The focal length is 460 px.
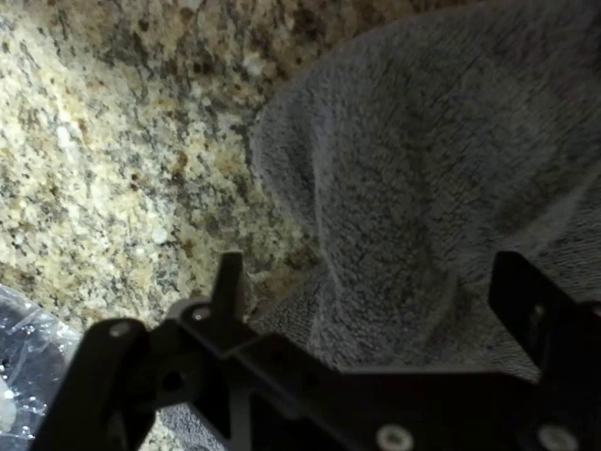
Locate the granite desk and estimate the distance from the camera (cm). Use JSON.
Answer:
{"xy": [56, 162], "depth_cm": 25.5}

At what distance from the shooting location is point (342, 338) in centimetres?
17.2

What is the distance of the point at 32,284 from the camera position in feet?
0.921

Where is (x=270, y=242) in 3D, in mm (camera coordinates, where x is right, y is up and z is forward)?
(-17, -9, 252)

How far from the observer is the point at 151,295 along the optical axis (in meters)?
0.271

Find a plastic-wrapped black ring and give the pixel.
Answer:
[30, 362]

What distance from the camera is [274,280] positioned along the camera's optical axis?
0.258 meters

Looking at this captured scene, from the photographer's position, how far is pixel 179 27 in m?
0.226

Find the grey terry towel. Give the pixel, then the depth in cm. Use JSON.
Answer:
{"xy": [413, 175], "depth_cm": 16.2}

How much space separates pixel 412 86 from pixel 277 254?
0.408 ft

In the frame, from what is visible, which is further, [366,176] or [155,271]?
[155,271]

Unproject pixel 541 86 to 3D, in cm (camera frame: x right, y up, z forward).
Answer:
(7.5, 4.3, 14.5)

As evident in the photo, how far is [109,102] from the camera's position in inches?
9.48

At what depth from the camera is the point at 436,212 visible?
0.556 feet

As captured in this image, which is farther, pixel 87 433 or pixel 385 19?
pixel 385 19

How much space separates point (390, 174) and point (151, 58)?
145mm

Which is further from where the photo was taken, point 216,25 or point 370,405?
point 216,25

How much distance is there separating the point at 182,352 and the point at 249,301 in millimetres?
153

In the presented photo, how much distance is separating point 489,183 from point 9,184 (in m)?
0.256

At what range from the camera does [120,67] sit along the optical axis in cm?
23.5
